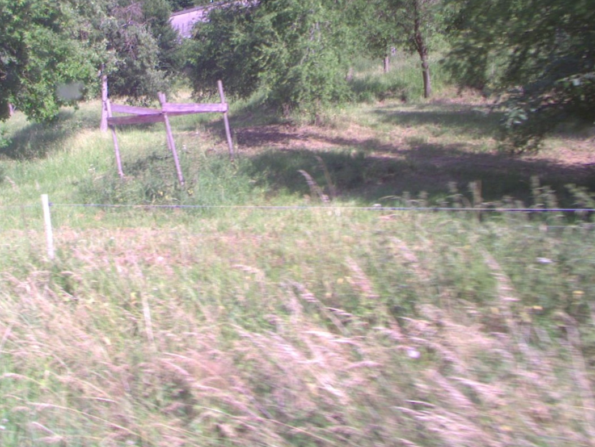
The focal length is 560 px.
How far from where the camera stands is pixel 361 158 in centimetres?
1228

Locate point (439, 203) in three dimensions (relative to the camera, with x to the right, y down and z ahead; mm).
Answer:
(2164, -304, 9190)

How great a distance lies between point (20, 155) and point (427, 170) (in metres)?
11.6

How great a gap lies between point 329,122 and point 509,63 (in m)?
9.64

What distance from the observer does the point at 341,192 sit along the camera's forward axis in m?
10.4

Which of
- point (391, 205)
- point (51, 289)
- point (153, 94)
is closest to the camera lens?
point (51, 289)

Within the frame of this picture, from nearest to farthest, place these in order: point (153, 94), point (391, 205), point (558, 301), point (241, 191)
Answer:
point (558, 301), point (391, 205), point (241, 191), point (153, 94)

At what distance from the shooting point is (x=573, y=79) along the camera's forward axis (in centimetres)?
675

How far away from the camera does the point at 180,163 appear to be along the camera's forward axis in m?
9.61

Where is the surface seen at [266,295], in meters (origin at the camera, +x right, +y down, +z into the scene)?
(-0.32, 0.68, 5.55)

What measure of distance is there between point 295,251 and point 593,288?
339 centimetres

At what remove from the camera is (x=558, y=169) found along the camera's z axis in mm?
11642

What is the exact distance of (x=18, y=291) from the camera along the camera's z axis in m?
5.13

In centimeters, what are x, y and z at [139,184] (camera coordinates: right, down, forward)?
(-290, -67, 991)

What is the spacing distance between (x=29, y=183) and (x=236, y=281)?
975 cm

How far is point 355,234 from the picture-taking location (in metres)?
7.26

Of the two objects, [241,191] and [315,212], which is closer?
[315,212]

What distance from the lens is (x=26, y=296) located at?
17.4ft

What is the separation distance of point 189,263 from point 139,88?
22272 mm

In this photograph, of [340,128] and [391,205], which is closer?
[391,205]

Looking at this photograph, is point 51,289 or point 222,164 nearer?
point 51,289

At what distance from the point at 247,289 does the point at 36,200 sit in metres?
8.47

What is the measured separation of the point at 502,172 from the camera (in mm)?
11191
